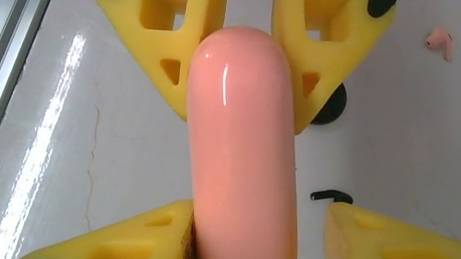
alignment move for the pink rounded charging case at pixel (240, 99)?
left by 0.005 m and up by 0.037 m

